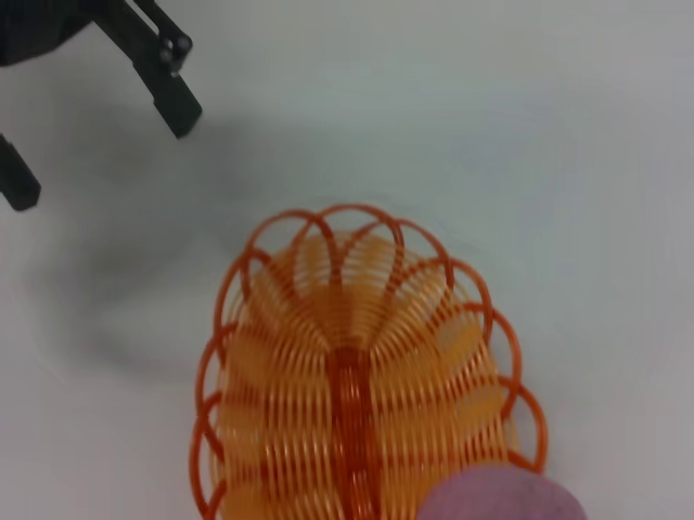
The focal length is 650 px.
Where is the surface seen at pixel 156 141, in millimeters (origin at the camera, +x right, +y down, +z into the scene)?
(-99, -60, 330)

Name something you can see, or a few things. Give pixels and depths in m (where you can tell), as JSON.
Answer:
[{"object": "basket", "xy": [358, 369], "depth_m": 0.277}, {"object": "peach", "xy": [500, 496]}]

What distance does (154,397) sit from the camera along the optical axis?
26.7 cm

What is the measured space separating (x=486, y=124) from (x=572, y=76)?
0.074 metres

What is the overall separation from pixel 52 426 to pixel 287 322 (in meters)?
0.098

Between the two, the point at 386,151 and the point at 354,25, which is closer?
the point at 386,151

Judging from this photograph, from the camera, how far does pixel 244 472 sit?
0.234m

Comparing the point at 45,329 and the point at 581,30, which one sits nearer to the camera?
the point at 45,329

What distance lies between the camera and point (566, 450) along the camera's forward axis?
0.930 feet

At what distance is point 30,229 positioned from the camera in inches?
11.64

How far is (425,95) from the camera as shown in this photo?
1.231ft

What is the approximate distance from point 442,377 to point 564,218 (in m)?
0.125

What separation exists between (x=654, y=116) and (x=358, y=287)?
0.229m

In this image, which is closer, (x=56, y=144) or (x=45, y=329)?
(x=45, y=329)

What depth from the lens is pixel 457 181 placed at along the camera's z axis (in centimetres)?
34.8

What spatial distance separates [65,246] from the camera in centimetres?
29.4

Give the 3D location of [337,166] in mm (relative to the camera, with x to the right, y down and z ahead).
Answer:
(-8, -50, 341)

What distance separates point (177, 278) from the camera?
11.61 inches
